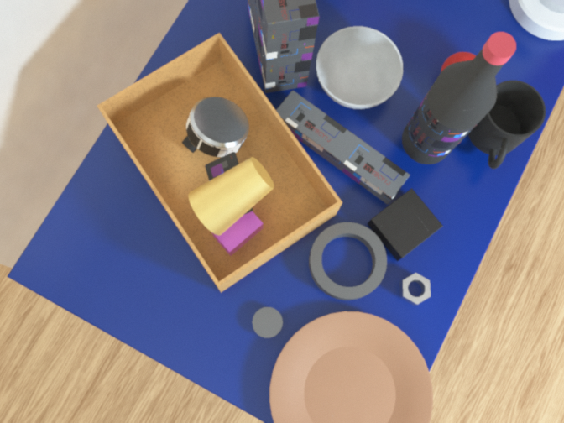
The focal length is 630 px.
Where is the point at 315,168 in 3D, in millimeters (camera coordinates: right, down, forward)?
(45, -59, 854)

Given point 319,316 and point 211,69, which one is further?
point 211,69

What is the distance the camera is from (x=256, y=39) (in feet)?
3.089

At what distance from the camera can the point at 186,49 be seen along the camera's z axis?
0.967 meters

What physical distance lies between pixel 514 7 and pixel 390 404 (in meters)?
0.641

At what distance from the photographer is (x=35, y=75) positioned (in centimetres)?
96.7

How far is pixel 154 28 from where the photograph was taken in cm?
129.0

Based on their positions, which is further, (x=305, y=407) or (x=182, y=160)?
(x=182, y=160)

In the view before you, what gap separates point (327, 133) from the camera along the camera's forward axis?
90.7cm

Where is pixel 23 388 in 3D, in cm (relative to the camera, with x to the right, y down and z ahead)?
(-60.7, 41.6, 148.4)

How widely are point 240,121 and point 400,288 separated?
328 millimetres

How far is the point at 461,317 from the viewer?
5.122 feet

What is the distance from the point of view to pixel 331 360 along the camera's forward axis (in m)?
0.867

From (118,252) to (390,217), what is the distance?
38.8 centimetres

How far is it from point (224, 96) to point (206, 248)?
9.12 inches

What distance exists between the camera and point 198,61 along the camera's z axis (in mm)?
921

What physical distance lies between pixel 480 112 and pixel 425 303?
28.9cm

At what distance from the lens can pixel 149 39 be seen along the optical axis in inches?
50.94

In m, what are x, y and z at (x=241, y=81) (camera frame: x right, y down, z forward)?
(-0.060, -0.192, 0.931)

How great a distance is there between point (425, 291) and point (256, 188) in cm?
28.4
